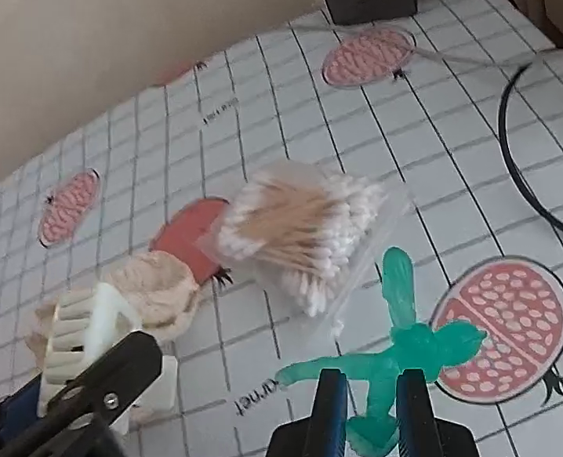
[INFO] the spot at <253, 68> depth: 369 millimeters
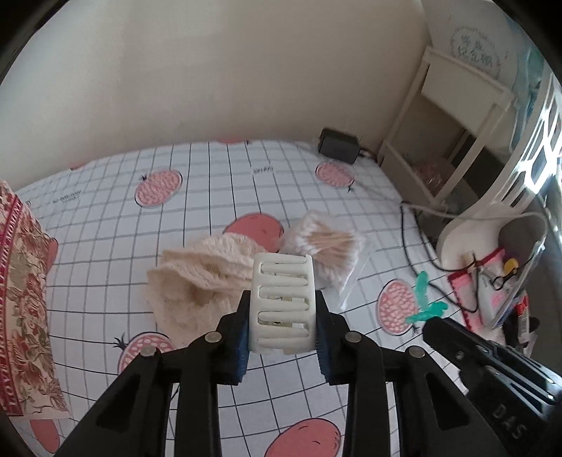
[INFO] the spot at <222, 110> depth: 324 millimeters
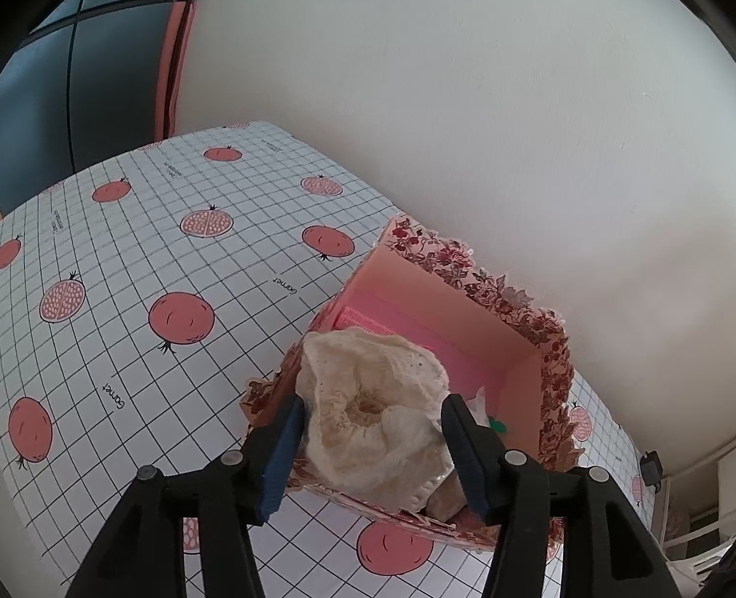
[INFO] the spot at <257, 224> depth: 376 millimeters
